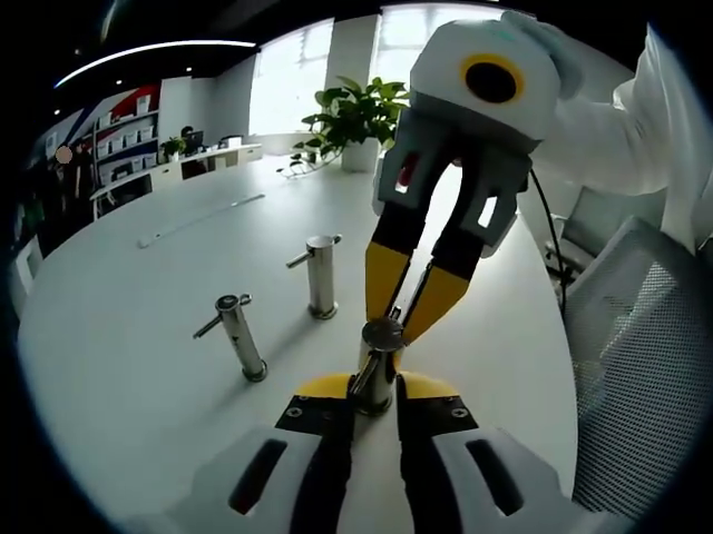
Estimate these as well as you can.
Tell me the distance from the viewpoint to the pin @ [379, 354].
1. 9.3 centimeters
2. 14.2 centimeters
1.
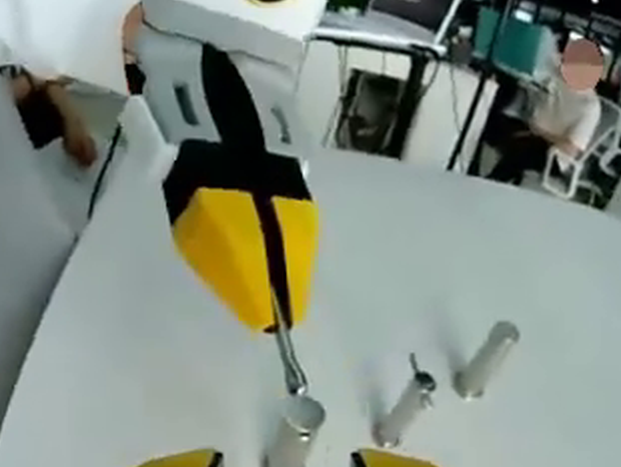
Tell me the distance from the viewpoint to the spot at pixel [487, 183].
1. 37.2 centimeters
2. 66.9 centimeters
2.
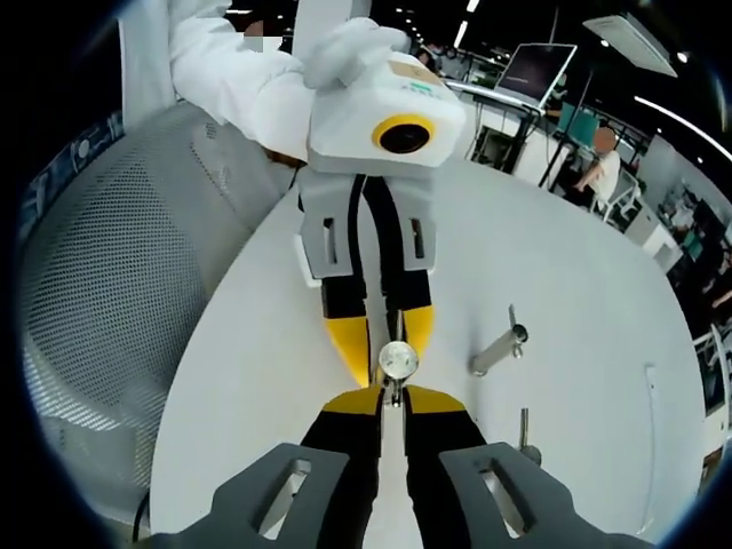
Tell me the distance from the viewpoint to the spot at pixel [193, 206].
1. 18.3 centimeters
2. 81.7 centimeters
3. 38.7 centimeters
1.
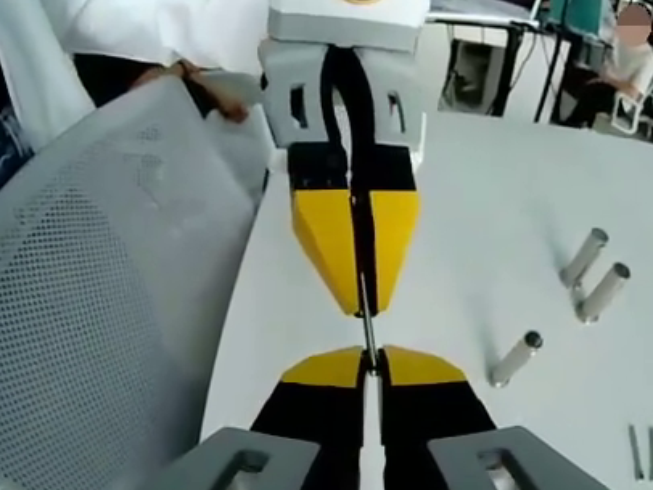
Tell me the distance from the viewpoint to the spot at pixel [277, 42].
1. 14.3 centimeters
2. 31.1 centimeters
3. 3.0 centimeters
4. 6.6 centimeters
1.
